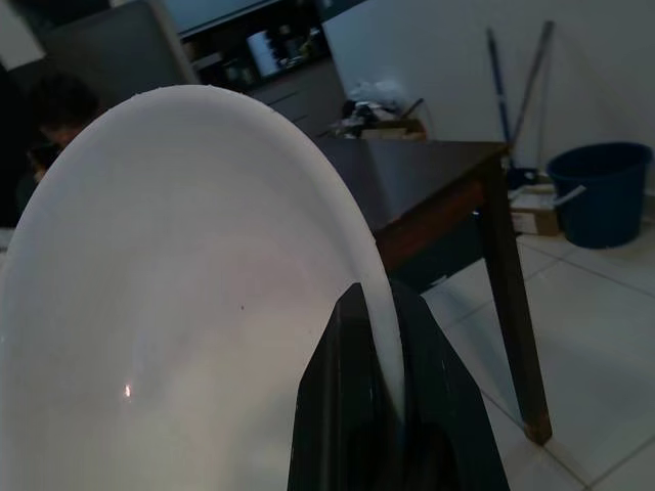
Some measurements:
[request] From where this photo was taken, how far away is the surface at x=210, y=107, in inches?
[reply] The surface at x=210, y=107 sits about 4 inches away.
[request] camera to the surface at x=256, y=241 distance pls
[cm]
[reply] About 13 centimeters.
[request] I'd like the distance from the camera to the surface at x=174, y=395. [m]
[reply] Its depth is about 0.14 meters.
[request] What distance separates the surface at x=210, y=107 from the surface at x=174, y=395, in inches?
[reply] Somewhere around 4 inches.
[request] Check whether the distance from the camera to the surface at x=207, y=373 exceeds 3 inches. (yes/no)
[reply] yes
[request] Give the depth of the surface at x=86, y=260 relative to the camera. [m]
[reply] Maybe 0.13 meters.
